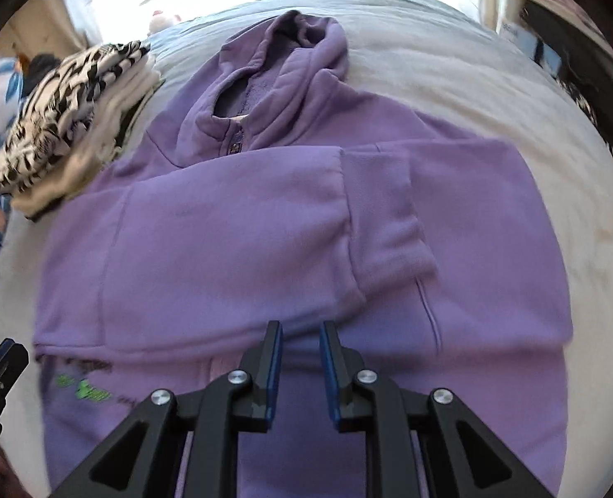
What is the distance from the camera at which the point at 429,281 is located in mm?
139

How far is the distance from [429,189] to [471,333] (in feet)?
0.336

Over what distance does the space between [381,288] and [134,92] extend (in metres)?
0.442

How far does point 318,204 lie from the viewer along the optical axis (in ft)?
0.502

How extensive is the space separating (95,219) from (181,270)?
15.5 cm

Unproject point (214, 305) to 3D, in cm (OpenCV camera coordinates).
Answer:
(-5.4, 3.3, 14.0)

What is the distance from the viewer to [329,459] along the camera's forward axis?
103mm

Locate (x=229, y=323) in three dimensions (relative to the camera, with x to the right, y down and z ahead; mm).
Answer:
(-44, 42, 136)

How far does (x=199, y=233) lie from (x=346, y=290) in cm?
10.1

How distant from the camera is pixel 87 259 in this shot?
0.560ft

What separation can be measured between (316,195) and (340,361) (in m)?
0.102

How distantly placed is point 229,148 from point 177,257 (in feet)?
0.368

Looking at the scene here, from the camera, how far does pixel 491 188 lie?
6.28 inches

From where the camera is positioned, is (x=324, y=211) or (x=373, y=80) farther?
(x=373, y=80)

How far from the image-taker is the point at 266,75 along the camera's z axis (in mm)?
256

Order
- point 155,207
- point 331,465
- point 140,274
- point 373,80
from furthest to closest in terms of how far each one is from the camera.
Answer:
point 373,80, point 155,207, point 140,274, point 331,465

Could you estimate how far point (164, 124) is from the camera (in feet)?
0.725

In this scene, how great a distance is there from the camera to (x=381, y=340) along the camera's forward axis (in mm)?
127

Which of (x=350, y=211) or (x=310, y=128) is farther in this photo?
(x=310, y=128)

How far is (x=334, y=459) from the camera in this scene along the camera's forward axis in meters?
0.103

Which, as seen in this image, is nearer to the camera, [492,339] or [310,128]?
[492,339]

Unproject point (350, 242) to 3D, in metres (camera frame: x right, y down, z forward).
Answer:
(0.025, -0.004, 0.146)

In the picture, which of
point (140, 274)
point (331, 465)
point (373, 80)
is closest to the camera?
point (331, 465)
